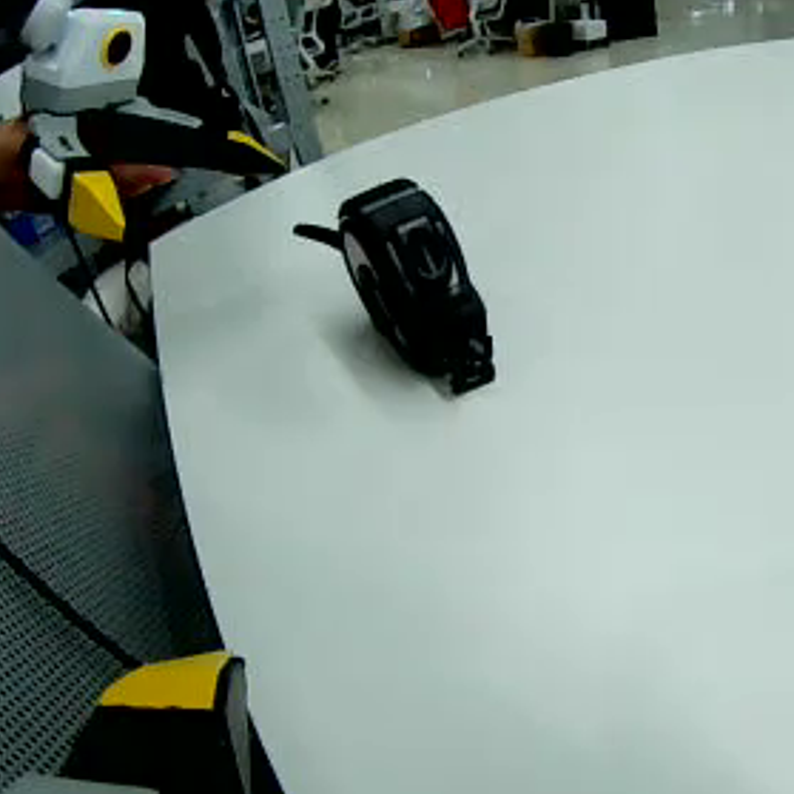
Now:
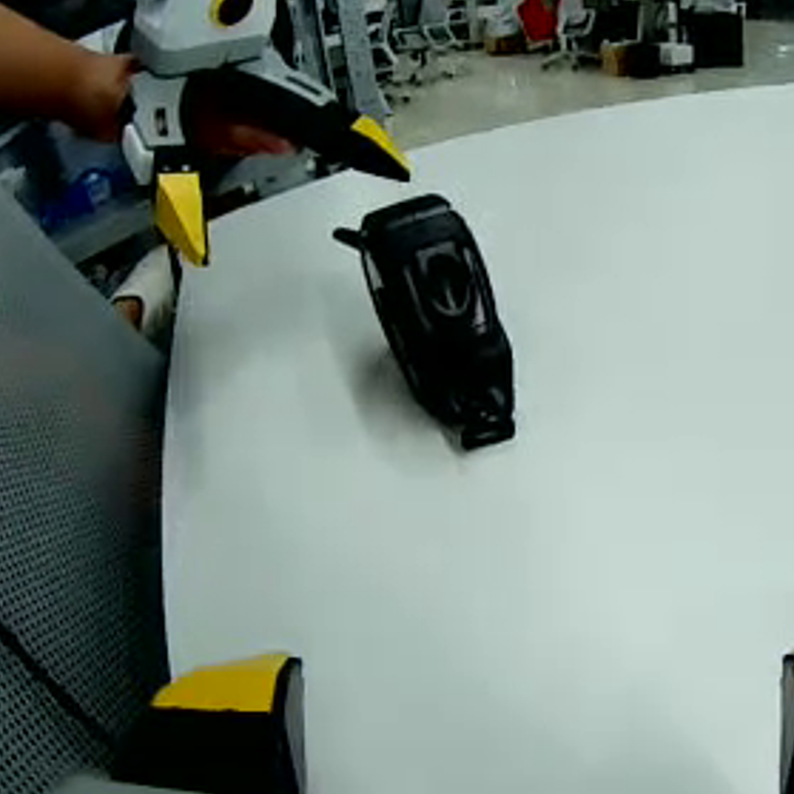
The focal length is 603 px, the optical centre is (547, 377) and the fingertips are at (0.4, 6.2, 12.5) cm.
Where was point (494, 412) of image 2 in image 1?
[477, 359]
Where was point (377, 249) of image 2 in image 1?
[358, 229]
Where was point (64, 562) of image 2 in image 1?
[91, 561]
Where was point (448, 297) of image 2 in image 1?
[428, 262]
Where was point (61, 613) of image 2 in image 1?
[98, 608]
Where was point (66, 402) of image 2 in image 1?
[73, 409]
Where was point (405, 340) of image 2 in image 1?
[389, 305]
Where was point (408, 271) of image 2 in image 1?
[390, 245]
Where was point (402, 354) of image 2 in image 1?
[387, 318]
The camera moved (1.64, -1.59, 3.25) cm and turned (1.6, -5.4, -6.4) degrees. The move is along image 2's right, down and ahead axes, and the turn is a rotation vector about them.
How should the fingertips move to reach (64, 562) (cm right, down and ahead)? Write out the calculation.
Match in image 1: (91, 561)
Lens distortion: too large to triangulate
Depth by eye ≈ 17.2 cm
Right of the camera ≈ -19.1 cm
Down from the camera ≈ 7.3 cm
Offset = (right, down, depth) - fingertips = (-19.1, 7.3, 17.2) - (0.4, 6.2, 12.5) = (-19.5, 1.1, 4.7) cm
Between the fingers? no
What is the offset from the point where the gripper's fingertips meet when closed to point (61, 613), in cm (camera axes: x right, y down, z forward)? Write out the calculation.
Match in image 1: (98, 608)
Lens distortion: too large to triangulate
Depth by eye ≈ 15.5 cm
Right of the camera ≈ -18.0 cm
Down from the camera ≈ 8.7 cm
Offset = (right, down, depth) - fingertips = (-18.0, 8.7, 15.5) - (0.4, 6.2, 12.5) = (-18.4, 2.5, 3.0) cm
Between the fingers? no
